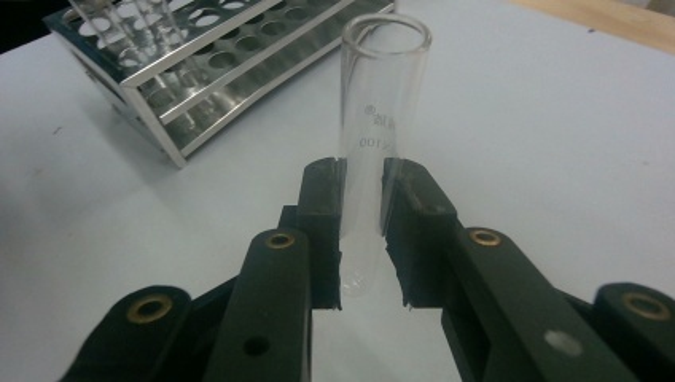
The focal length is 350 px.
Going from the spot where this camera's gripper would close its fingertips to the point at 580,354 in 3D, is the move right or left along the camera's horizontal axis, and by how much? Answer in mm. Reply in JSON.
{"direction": "right", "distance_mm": 24}

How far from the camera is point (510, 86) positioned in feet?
0.845

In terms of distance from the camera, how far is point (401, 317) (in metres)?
0.170

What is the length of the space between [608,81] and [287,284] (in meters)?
0.298

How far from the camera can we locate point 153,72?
0.185 m

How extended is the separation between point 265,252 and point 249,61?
0.192 metres

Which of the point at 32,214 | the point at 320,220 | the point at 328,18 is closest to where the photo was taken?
the point at 320,220

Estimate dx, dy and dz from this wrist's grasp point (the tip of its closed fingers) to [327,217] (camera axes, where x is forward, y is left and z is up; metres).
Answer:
(-0.035, 0.011, 0.001)

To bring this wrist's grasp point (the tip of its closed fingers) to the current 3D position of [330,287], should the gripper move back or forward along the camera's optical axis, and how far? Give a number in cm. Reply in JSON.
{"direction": "back", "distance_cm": 3.2}

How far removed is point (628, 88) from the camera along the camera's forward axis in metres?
0.247

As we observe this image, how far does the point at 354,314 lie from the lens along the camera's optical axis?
0.568ft

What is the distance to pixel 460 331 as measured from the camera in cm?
7.1

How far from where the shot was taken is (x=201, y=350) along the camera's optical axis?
0.061 metres

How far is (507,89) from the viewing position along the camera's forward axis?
0.255 m

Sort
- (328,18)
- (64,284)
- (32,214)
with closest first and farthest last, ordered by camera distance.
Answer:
(64,284) < (32,214) < (328,18)

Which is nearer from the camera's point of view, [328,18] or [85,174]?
[85,174]

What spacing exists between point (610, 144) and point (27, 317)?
1.168 feet

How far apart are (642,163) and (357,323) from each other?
0.653ft

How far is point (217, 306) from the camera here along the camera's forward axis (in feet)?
0.220

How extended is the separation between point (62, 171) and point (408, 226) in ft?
0.868

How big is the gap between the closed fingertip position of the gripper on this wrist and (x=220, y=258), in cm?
11.6

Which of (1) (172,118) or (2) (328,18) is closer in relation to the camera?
(1) (172,118)

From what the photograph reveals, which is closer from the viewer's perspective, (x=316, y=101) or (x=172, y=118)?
(x=172, y=118)

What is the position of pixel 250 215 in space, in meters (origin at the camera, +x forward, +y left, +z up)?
(0.211, 0.052, -0.015)

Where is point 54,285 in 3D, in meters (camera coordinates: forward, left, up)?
(0.193, 0.158, -0.053)

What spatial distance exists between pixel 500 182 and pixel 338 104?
0.413 ft

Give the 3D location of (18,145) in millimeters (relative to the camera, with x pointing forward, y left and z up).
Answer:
(258, 240, 34)
